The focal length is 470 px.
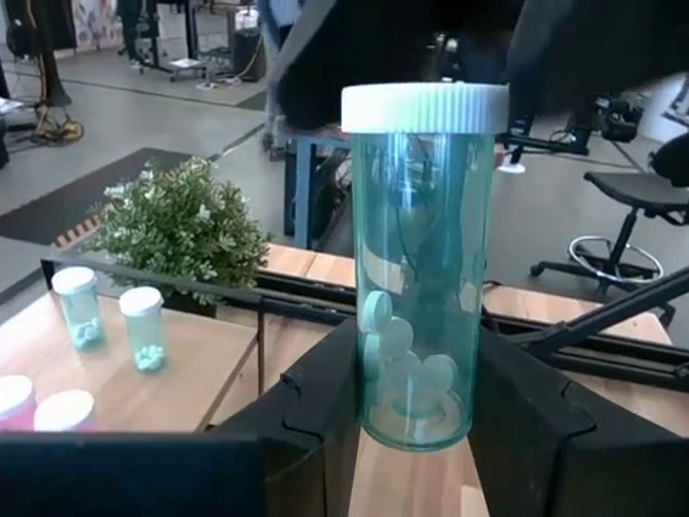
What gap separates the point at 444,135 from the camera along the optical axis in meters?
0.077

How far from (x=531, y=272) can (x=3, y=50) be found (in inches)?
190.82

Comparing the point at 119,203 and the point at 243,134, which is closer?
the point at 119,203

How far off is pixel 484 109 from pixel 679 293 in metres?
0.566

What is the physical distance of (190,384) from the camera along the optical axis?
0.345 m

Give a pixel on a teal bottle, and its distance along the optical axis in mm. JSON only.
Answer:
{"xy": [421, 273], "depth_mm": 84}

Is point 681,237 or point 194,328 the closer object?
point 194,328

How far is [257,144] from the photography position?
3.876 m

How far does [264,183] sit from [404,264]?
3218 mm

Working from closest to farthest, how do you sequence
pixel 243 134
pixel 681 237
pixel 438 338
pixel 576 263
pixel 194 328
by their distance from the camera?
1. pixel 438 338
2. pixel 194 328
3. pixel 576 263
4. pixel 681 237
5. pixel 243 134

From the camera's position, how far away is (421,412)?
0.295ft

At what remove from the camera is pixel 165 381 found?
347 mm

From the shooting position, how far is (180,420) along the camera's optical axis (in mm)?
318

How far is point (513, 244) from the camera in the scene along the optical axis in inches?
100.34

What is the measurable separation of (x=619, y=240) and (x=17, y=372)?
93.60 inches

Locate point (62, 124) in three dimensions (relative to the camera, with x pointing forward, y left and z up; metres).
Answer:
(3.808, 2.221, 1.060)

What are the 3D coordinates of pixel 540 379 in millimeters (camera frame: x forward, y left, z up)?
(72, -32, -19)

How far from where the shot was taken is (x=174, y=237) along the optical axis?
1.649 feet
